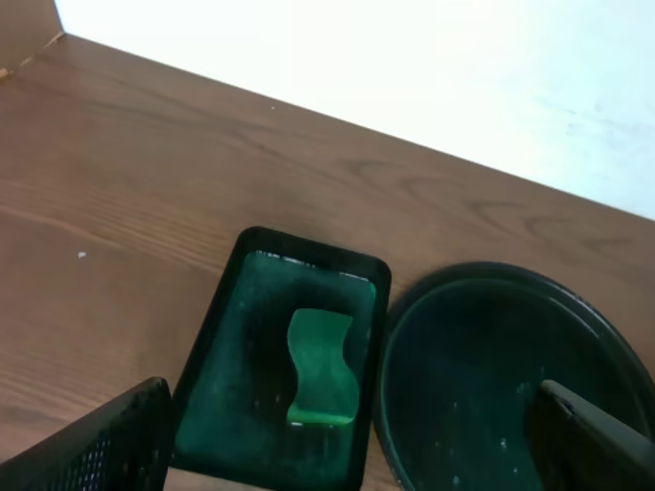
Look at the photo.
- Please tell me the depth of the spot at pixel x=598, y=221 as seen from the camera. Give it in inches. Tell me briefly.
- The z-distance from the camera to the spot at pixel x=598, y=221 is 27.2in.
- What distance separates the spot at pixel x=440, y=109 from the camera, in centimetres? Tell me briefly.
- The estimated depth of the spot at pixel x=440, y=109 from the camera is 66.0cm.
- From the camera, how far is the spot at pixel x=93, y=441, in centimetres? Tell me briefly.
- The spot at pixel x=93, y=441 lies at roughly 7.0cm from the camera.
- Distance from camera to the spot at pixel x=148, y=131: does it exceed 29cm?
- Yes
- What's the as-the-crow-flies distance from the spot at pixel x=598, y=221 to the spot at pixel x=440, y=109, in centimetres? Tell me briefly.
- From the spot at pixel x=598, y=221 to the spot at pixel x=440, y=109 it is 31.7cm.
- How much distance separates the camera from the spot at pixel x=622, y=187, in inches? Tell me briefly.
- The depth of the spot at pixel x=622, y=187 is 26.7in.
